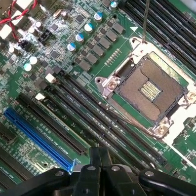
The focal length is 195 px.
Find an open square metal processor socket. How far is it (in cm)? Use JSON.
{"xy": [149, 88], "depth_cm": 20.7}
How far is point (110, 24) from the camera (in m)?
0.205
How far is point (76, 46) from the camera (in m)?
0.208
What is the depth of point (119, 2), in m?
0.204
